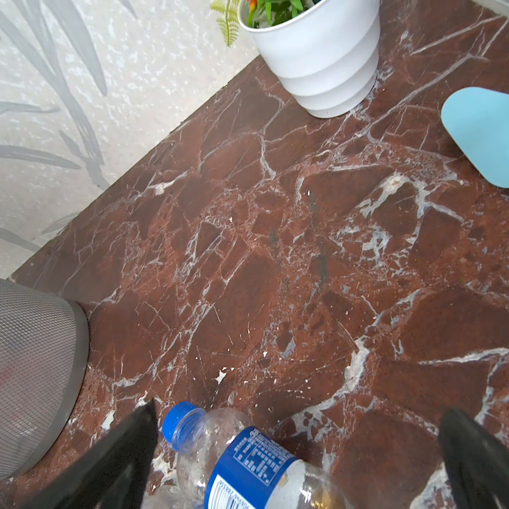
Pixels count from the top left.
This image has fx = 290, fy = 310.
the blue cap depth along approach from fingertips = 84 millimetres
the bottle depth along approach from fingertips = 44 millimetres
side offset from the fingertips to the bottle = 34 millimetres left
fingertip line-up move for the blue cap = 88 millimetres left / 126 millimetres down
